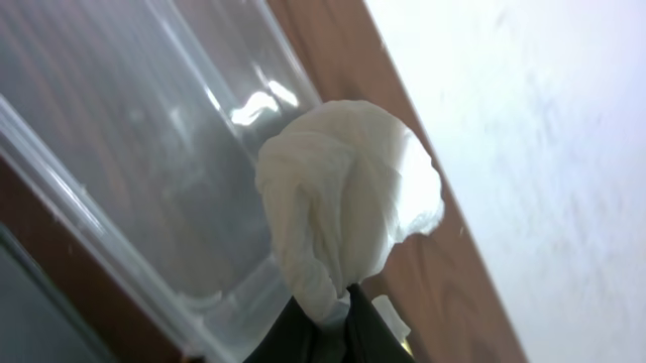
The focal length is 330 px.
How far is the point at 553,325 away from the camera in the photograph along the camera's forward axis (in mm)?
484

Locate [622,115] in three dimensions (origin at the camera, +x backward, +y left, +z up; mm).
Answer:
(-308, -282, 64)

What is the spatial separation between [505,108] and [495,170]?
8.5cm

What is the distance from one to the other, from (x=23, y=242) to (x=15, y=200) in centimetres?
2.4

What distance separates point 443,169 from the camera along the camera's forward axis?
0.46m

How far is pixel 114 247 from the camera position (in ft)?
0.69

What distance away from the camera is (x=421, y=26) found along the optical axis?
0.38 m

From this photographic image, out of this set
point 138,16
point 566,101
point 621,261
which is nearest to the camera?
point 138,16

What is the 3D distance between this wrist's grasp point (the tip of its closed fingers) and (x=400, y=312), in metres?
0.32

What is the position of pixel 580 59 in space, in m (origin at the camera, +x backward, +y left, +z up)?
(-0.306, -0.241, 0.116)

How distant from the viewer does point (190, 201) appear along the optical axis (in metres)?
0.24

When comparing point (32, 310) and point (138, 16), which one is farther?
point (138, 16)

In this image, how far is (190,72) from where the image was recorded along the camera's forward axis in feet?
0.83

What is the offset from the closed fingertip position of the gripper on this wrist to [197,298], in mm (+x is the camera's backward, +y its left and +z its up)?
(-143, 93, -52)

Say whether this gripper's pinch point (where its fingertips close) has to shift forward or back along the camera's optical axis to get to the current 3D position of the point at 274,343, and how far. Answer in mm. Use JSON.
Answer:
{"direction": "back", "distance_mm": 36}

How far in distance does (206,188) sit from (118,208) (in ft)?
0.20

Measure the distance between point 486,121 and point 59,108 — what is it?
40.5 cm

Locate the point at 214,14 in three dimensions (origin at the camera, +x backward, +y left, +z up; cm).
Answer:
(-27.1, 9.3, 14.0)

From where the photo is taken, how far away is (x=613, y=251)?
0.38 meters

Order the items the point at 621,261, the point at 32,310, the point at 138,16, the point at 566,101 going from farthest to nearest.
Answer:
1. the point at 621,261
2. the point at 566,101
3. the point at 138,16
4. the point at 32,310

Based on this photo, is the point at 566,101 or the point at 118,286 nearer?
the point at 118,286

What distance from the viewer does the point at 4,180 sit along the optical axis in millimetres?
182

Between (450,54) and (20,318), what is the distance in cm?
43.1

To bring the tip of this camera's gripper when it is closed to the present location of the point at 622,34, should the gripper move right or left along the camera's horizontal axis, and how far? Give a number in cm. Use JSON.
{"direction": "right", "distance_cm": 25.8}

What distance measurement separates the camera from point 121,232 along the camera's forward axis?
0.21m

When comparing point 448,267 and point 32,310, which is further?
point 448,267

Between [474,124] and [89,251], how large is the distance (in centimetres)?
40.2
